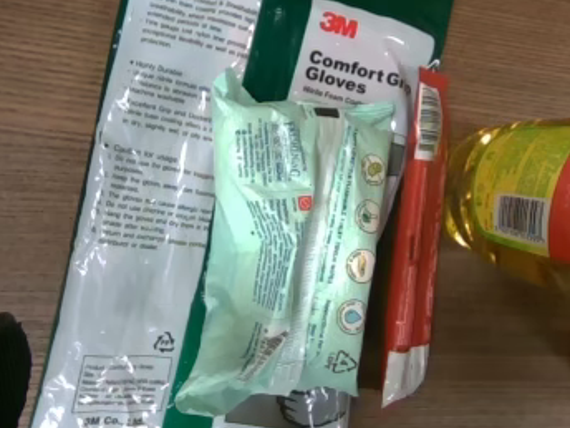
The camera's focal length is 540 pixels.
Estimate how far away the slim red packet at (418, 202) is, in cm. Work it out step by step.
Real size: about 14.3 cm
Endpoints: (405, 397), (427, 69)
Size in the image = sqrt((427 - 405)^2 + (397 - 69)^2) = 329 px
Distance = focal length * real size / size in the image = 540 * 14.3 / 329 = 23.5 cm
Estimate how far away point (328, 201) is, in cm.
20.1
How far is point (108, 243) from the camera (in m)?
0.20
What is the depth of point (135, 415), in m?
0.21
